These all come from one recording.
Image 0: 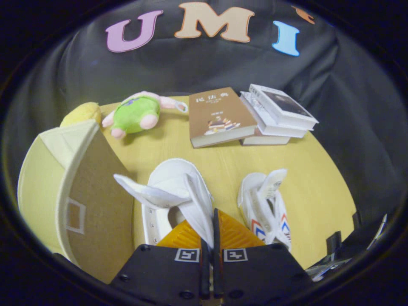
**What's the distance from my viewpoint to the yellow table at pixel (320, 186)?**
11.6in

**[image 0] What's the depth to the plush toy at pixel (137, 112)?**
12.0in

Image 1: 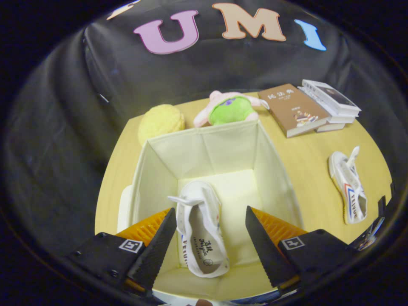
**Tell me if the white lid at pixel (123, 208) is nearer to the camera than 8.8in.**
no

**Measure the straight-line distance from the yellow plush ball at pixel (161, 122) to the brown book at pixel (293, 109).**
17.2in

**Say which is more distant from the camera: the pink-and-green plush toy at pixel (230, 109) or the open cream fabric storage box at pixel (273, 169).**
the pink-and-green plush toy

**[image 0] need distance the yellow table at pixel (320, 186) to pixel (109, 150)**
20.5in

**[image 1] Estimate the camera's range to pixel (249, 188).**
11.8in

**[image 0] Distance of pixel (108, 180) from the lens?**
6.6in

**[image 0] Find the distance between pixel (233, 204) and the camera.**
10.6in

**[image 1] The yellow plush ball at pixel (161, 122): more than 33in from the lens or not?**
no

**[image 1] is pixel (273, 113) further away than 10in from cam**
yes

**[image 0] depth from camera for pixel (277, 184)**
7.7in

